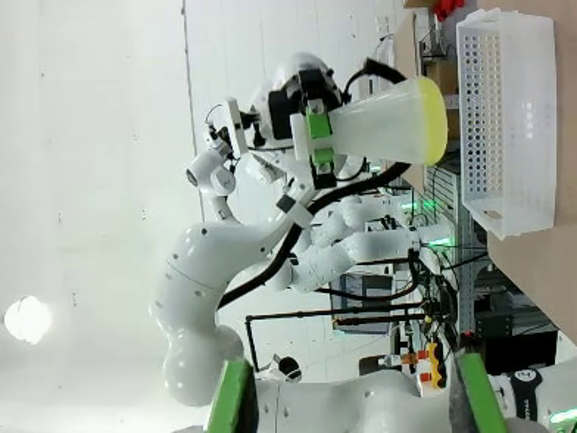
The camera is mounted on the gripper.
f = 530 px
[request] What's nearer the camera in this picture, the spot at pixel (433, 349) or the spot at pixel (146, 71)?
[reply] The spot at pixel (433, 349) is closest.
[request] What's nearer the camera in this picture, the spot at pixel (178, 12) or the spot at pixel (423, 339)?
[reply] The spot at pixel (423, 339) is closest.
[request] What's the distance to the spot at pixel (239, 43) from the camera position?
[reply] That's 4.37 meters.
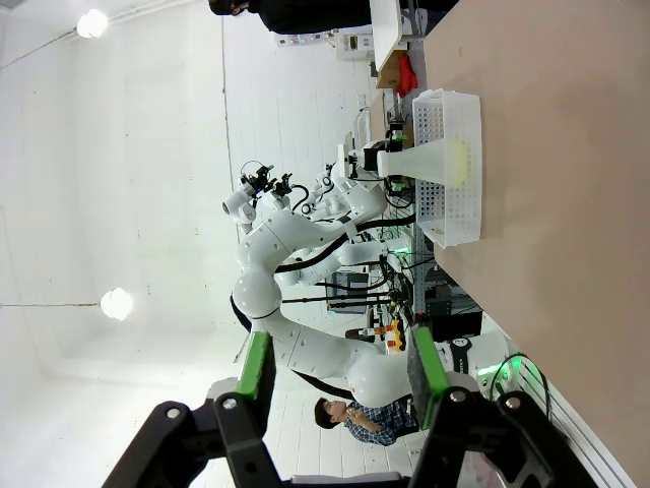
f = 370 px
[request] What's nearer the camera in this picture, the spot at pixel (87, 432) or the spot at pixel (326, 126)?
[reply] The spot at pixel (87, 432) is closest.
[request] What's nearer the camera in this picture, the spot at pixel (225, 165) or the spot at pixel (584, 19)?
[reply] The spot at pixel (584, 19) is closest.
[request] What's the distance to the spot at pixel (388, 284) from the camera position?
[reply] That's 2.58 meters.
